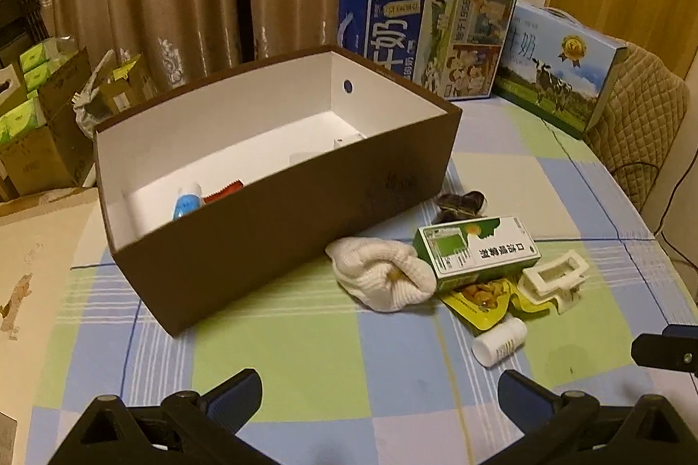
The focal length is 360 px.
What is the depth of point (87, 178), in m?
0.889
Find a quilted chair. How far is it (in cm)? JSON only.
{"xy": [642, 132], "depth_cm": 70.7}
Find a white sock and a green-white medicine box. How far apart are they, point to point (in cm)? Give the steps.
White sock: pixel (384, 273), depth: about 29.9 cm
Green-white medicine box: pixel (479, 251), depth: about 32.8 cm
Offset across the image: about 9.1 cm
Depth offset = 32.8 - 29.9 = 2.9 cm
Distance = sqrt(offset across the image^2 + depth offset^2) = sqrt(9.1^2 + 2.9^2) = 9.6 cm
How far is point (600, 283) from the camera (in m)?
0.375
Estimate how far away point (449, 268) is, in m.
0.316
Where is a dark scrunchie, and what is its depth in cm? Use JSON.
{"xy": [460, 205], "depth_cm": 36.0}
